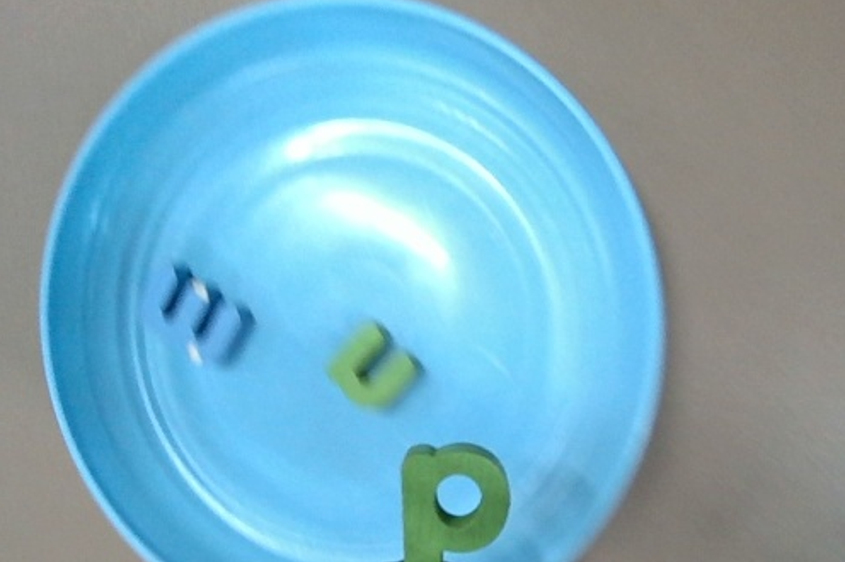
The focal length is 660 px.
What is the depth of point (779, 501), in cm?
21.0
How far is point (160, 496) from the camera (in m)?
0.230
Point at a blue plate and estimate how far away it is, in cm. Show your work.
Position in the image: (334, 162)
Edge pixels: (44, 334), (660, 288)
Apparent span = √((660 − 44)² + (334 − 288)²) = 618 px
Actual span ≈ 19.7 cm
Depth = focal length × actual span / apparent span = 660 × 19.7 / 618 = 21.0 cm
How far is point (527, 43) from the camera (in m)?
0.208
